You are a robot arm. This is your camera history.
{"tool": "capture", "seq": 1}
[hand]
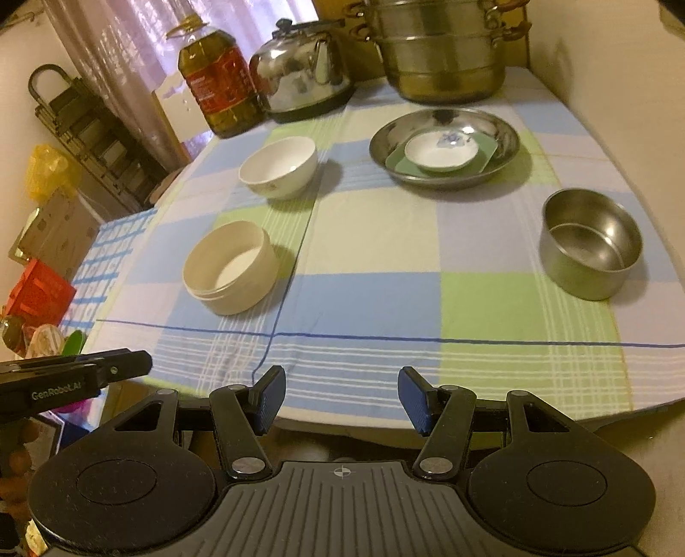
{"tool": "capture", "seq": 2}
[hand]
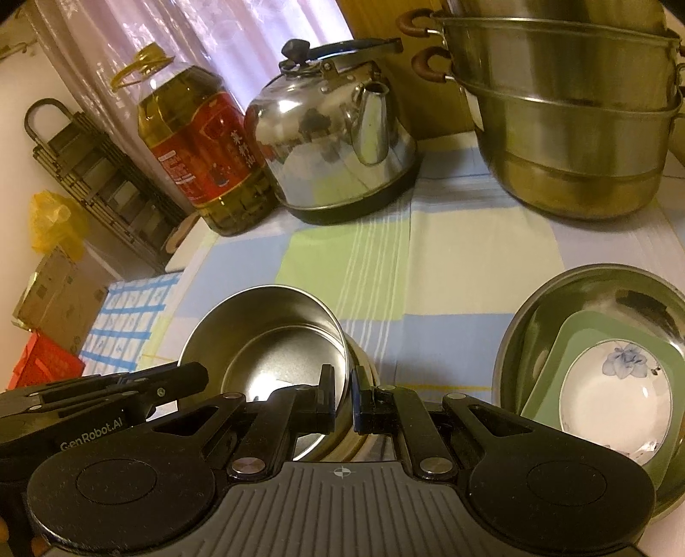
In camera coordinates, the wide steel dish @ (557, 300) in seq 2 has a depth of 22.1 cm.
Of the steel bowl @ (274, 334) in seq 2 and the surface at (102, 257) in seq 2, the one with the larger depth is the surface at (102, 257) in seq 2.
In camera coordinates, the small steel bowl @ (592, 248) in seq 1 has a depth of 27.1 cm.
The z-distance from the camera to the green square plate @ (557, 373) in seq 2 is 21.1 cm.
